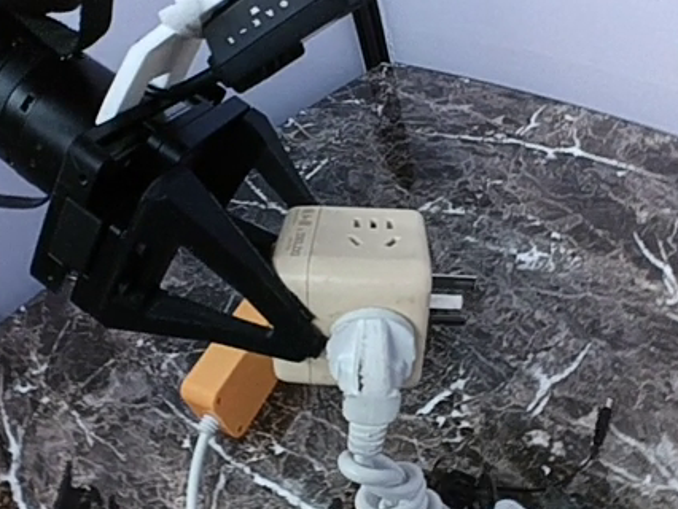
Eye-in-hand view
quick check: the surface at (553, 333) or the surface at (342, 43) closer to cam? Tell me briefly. The surface at (553, 333) is nearer.
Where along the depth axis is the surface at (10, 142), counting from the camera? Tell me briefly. The depth is 17.6 centimeters.
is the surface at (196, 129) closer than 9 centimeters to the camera no
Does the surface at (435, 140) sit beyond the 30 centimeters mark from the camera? yes
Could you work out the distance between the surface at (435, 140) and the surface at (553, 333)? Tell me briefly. Around 28.6 centimeters.
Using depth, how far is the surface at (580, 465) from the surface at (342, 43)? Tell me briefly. Approximately 67.6 centimeters.
